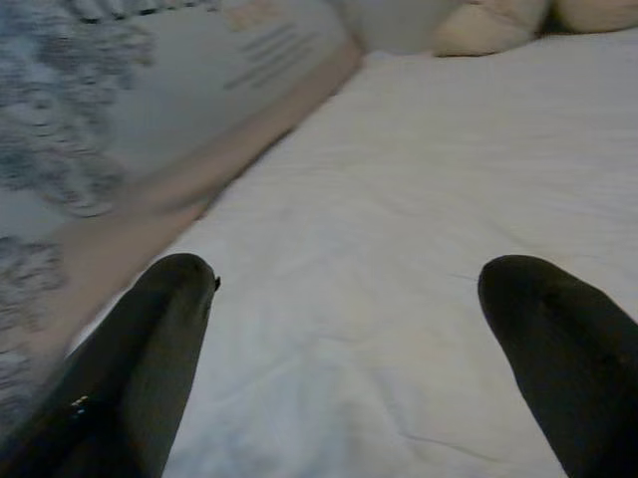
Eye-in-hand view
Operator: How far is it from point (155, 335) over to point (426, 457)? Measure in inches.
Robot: approx. 8.5 inches
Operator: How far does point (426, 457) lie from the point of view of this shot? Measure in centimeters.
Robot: approx. 23.0 centimeters
